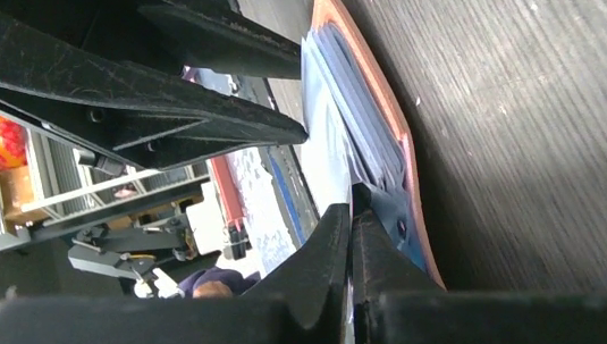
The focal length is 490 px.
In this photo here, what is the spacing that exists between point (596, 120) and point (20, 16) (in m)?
0.182

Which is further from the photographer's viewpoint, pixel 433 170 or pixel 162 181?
pixel 162 181

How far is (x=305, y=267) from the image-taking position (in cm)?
9.4

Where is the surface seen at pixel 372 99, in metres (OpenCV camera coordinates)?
(0.021, -0.022, 0.144)

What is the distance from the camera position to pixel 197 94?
179 millimetres

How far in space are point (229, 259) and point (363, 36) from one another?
104.3 cm

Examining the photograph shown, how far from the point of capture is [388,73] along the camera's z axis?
0.469 ft

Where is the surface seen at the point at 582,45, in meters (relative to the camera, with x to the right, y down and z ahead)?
(0.044, -0.020, 0.072)

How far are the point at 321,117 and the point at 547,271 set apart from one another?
0.306 ft

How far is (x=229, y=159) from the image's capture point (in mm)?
732

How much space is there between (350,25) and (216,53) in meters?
0.078

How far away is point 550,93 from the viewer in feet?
0.268

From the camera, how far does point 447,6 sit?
104 millimetres

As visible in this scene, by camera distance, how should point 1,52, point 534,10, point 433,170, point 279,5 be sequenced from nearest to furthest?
1. point 534,10
2. point 433,170
3. point 1,52
4. point 279,5

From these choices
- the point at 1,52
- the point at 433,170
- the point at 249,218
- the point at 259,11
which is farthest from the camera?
the point at 249,218

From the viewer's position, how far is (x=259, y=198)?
53.1 centimetres

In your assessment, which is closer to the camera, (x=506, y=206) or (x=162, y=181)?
(x=506, y=206)

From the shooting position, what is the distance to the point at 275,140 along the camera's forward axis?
0.195m

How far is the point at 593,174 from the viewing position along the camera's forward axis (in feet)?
0.255

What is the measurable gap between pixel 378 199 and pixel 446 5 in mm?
62

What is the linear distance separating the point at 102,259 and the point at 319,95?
0.733 m

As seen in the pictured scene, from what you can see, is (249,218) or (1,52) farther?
(249,218)

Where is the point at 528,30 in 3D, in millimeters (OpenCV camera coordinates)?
(40, -25, 83)
